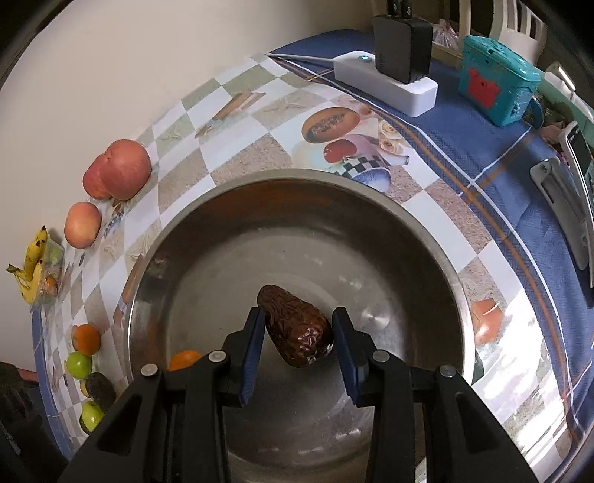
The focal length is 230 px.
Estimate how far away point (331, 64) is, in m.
0.218
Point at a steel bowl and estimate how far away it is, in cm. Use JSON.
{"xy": [325, 237], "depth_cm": 14.8}
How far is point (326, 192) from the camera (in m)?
0.132
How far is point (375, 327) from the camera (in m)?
0.126
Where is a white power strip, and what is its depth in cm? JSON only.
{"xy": [355, 69], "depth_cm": 17.2}
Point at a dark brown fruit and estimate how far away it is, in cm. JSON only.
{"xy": [300, 331], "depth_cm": 10.8}
